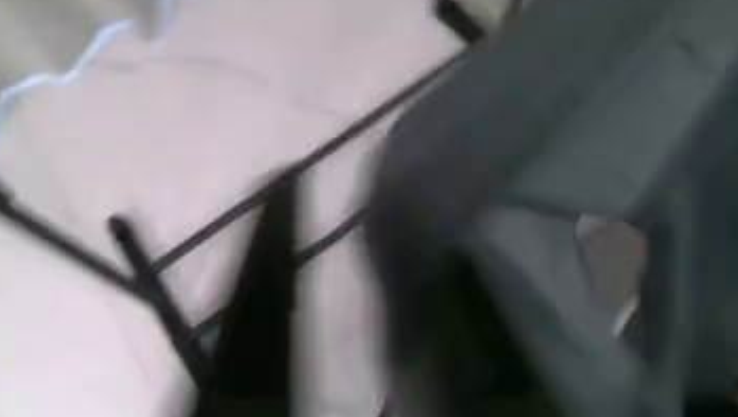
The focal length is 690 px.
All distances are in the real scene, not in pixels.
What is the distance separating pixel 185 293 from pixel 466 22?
0.679 meters

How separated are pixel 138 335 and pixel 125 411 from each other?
0.122 m

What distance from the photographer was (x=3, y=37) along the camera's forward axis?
1197 millimetres

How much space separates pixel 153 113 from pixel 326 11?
0.383 meters

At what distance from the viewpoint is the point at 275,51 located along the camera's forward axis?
1.291 m

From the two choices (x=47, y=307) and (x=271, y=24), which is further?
(x=271, y=24)

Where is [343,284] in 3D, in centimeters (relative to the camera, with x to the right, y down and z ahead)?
(-4.3, 12.1, 110.0)

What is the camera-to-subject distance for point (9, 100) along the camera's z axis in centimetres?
131.2

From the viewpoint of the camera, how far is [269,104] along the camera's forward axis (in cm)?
124.7

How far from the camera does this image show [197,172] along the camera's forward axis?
1.208 metres

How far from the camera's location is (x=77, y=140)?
1263mm

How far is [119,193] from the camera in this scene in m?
1.210

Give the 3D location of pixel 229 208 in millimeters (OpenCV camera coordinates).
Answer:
(-242, 1, 1173)

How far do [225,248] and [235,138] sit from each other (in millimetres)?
214

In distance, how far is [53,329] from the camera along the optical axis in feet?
3.671

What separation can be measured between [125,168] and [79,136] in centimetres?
13.1

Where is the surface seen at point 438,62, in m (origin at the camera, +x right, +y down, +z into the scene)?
(0.119, -0.257, 1.236)

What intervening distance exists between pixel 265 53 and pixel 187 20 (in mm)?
194

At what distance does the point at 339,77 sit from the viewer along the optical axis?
125.3cm

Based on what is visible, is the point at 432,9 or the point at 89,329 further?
the point at 432,9
